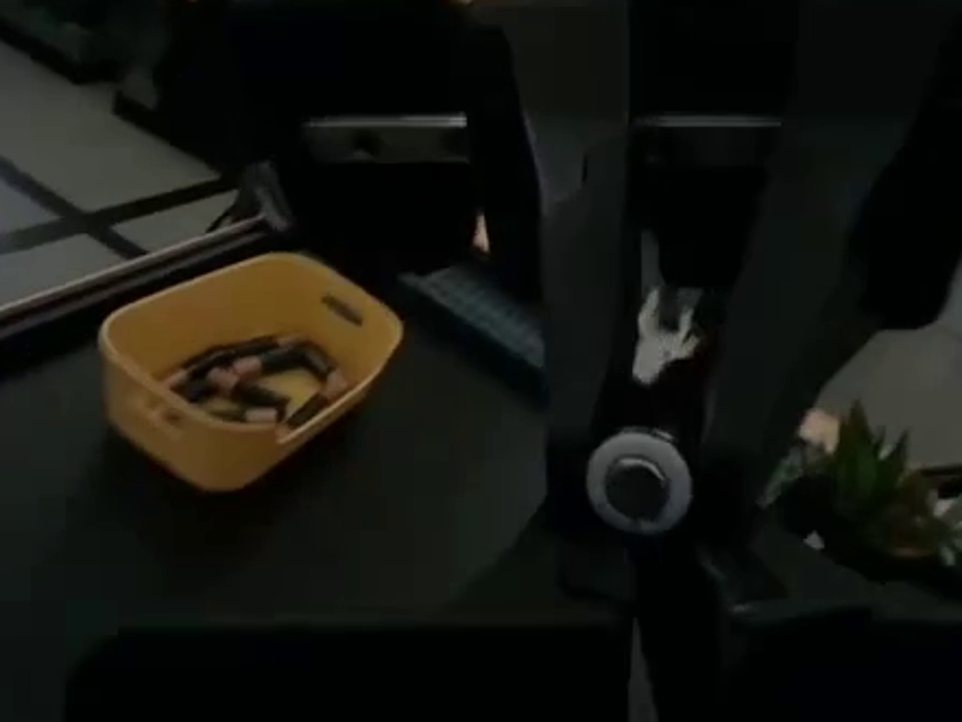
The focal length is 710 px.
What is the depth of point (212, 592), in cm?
33.4
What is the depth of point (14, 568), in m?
0.303
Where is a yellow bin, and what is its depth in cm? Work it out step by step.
Pixel: (275, 295)
Edges: (129, 438), (342, 279)
Apparent span = √((342 - 129)² + (438 - 279)²) = 266 px
Physical span ≈ 16.1 cm
Distance = focal length × physical span / apparent span = 710 × 16.1 / 266 = 43.0 cm
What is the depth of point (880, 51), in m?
0.114
